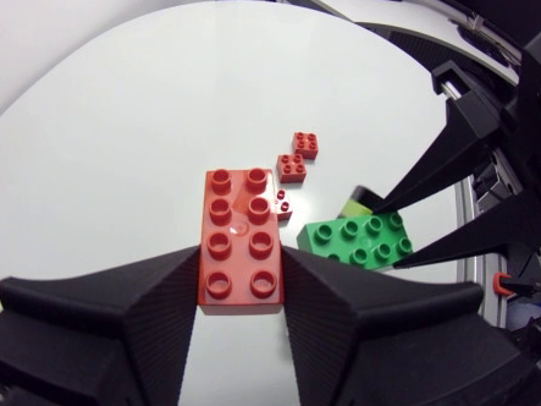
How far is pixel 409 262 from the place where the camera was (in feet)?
0.430

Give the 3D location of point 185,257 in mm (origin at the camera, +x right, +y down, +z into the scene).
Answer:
(-26, 17, 83)

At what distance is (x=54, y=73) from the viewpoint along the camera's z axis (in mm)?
431

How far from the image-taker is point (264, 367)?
239 millimetres

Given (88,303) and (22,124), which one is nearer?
(88,303)

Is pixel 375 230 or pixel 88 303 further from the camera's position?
pixel 375 230

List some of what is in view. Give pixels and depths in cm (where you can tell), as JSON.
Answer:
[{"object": "lime brick", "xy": [355, 207]}, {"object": "red brick", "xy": [242, 237], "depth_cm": 10.8}, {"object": "green brick", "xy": [355, 239], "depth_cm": 13.9}]

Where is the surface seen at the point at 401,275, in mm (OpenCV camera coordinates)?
(161, 90, 305)

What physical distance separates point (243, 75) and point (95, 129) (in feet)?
0.910

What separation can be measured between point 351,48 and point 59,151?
0.662 m

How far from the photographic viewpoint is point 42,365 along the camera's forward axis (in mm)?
27

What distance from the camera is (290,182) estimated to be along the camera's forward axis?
13.92 inches

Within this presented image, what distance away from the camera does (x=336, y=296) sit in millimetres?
54

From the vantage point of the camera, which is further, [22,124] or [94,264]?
[22,124]

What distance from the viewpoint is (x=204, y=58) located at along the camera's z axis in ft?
1.601

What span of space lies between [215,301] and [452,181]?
0.160 metres

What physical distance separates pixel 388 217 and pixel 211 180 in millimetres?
103

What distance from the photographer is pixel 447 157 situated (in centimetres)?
12.5
